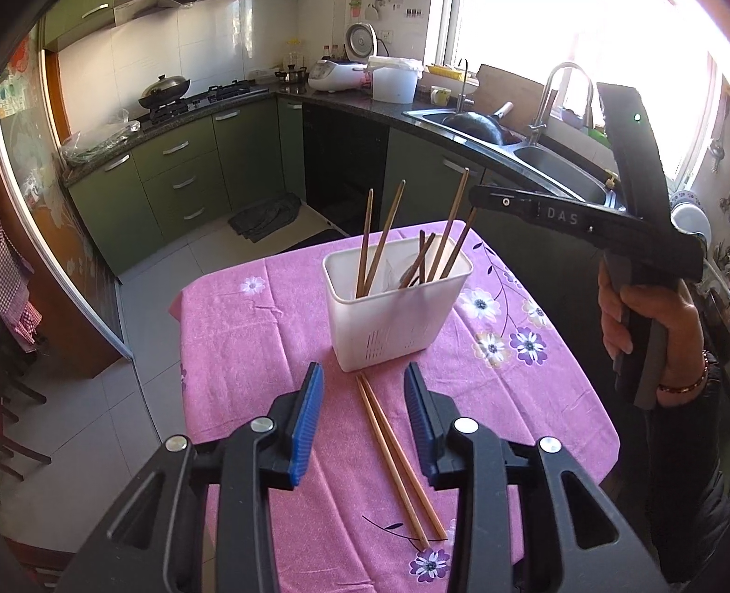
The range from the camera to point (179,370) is 1.04 m.
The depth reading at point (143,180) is 1.07 m.
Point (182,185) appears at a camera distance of 1.27 m.
